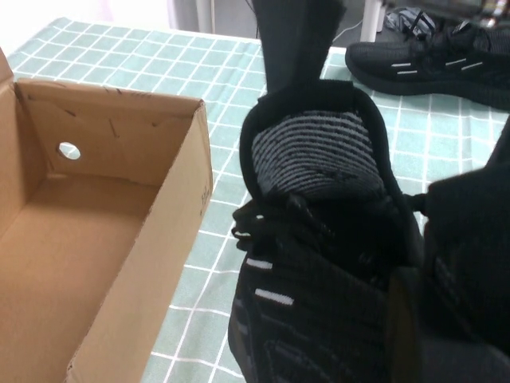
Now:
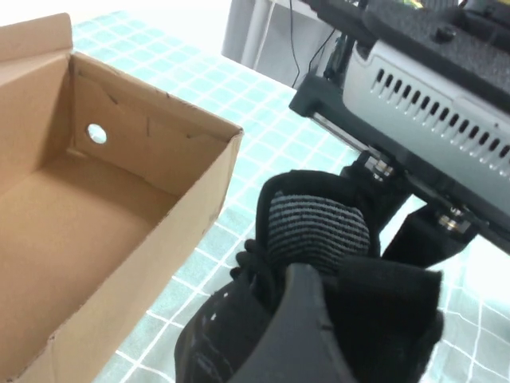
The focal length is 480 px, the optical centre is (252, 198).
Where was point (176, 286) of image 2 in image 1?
[191, 273]
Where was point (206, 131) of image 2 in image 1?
[169, 114]
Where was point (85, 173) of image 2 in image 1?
[71, 193]
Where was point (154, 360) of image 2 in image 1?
[189, 350]
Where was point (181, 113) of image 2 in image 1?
[138, 105]
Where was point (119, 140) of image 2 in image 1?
[91, 150]
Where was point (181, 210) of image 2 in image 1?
[164, 202]
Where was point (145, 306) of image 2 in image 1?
[166, 302]
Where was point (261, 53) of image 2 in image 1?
[215, 12]
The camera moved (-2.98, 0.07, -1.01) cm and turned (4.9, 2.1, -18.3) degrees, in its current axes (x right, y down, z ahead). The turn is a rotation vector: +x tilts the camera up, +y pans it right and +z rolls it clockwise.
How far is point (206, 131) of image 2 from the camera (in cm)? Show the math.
Same point in image 1: (169, 114)
Lens distortion: small
Without the rotation = (169, 114) rotated by (-4.9, -2.1, 18.3) degrees = (176, 130)
Shift in x = 176 − 206 = -30 px
Pixels from centre = 176 − 252 = -76 px
Depth = (focal length × move right − pixels from centre × move ahead) / shift = (480 × (-2.98) − (-76) × (-1.01)) / (-30) = (-1430.4 − 76.76) / (-30) = -1507.16 / (-30) = 50.2 cm
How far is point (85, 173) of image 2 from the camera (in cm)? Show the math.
Same point in image 1: (71, 193)
Lens distortion: small
Without the rotation = (71, 193) rotated by (-4.9, -2.1, 18.3) degrees = (56, 173)
Shift in x = 56 − 85 = -29 px
Pixels from centre = 56 − 252 = -196 px
Depth = (focal length × move right − pixels from centre × move ahead) / shift = (480 × (-2.98) − (-196) × (-1.01)) / (-29) = (-1430.4 − 197.96) / (-29) = -1628.36 / (-29) = 56.2 cm
